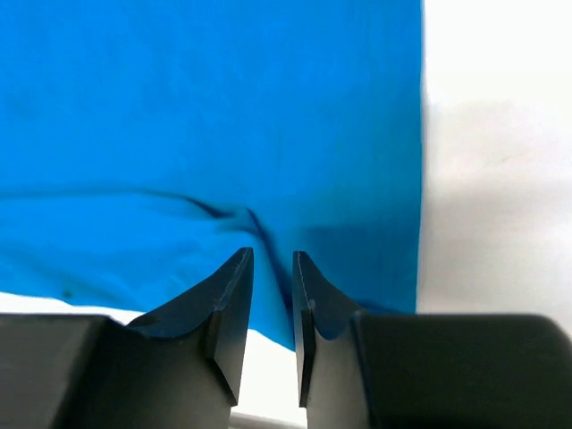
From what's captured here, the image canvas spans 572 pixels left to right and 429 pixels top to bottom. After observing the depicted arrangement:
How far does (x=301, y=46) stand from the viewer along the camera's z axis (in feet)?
0.487

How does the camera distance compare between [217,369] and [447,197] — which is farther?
[447,197]

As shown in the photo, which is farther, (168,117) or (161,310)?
(168,117)

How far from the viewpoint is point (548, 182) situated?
0.459ft

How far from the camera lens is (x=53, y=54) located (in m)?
0.190

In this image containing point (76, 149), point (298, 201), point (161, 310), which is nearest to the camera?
point (161, 310)

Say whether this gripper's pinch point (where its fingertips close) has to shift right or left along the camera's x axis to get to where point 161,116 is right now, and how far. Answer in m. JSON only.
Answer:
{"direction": "left", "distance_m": 0.061}

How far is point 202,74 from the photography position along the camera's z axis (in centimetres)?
16.9

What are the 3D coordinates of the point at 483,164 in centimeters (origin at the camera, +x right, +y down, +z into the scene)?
(8.3, -2.3, 14.5)

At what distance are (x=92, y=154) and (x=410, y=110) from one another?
183 mm

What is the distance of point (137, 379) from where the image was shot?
0.050 meters

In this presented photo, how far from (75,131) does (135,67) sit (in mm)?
64

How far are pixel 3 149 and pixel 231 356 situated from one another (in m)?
0.220

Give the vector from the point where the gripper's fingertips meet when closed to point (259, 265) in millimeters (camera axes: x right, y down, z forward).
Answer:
(-9, 10, 55)

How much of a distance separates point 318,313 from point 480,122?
109 mm

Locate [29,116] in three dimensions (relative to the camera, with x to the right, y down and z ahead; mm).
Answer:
(-159, -64, 215)

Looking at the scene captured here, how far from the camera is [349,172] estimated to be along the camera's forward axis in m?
0.167

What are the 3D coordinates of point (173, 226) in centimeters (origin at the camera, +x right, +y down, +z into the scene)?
(-6.8, 0.4, 21.3)

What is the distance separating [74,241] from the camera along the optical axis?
0.235m

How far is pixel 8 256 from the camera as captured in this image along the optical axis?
0.820 ft

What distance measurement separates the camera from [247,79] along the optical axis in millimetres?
163

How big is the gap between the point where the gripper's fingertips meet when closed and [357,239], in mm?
55

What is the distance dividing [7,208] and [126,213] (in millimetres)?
92

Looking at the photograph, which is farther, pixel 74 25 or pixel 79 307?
pixel 79 307

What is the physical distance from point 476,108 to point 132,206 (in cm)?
19.1

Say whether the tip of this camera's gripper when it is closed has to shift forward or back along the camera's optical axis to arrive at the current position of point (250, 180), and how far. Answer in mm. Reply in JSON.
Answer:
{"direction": "forward", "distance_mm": 39}

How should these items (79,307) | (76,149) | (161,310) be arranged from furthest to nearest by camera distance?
(79,307)
(76,149)
(161,310)
